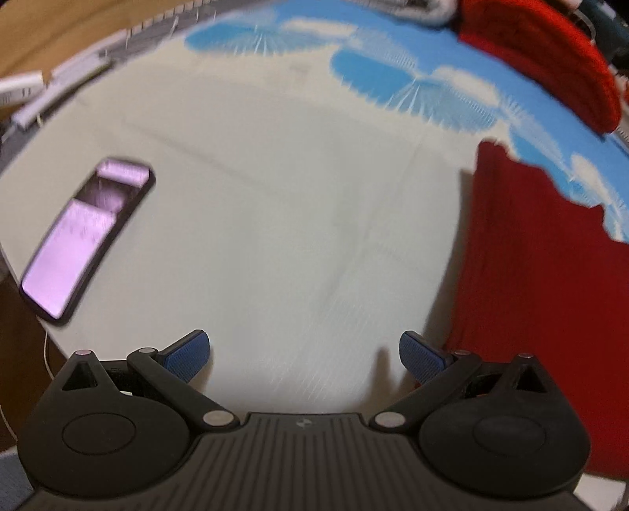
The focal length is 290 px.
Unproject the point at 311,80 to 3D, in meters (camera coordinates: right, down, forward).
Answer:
(0.007, -0.240, 0.337)

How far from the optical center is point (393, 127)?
0.990 feet

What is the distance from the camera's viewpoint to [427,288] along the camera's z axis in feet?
0.702

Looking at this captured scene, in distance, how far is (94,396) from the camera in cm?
5.6

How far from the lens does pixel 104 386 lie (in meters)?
0.063

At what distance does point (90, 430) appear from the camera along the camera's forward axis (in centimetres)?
4.4

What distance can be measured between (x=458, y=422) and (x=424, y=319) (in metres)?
0.158

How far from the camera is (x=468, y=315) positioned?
0.188m

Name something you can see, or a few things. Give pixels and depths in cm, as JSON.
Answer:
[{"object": "phone", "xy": [82, 239], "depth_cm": 19.9}]

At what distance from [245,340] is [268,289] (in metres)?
0.039

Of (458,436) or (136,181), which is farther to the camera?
(136,181)

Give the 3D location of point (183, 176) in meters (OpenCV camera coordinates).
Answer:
(-0.114, -0.079, 0.248)

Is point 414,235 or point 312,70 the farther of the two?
point 312,70

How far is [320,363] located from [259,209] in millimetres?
129

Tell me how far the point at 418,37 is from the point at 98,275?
2.484 ft

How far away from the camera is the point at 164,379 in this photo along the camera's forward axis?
7.5 centimetres

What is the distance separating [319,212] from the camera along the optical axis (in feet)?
0.781

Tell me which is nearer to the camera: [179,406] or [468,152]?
[179,406]
